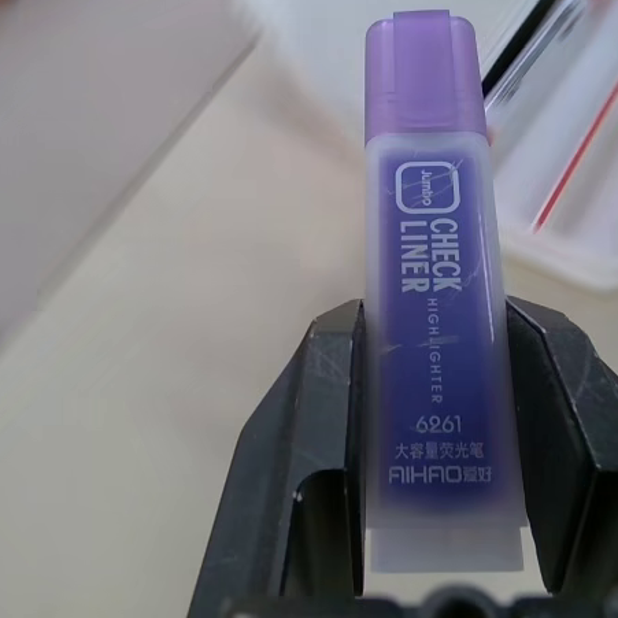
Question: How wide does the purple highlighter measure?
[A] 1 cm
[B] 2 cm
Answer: B

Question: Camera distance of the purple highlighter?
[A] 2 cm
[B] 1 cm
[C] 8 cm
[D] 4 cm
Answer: C

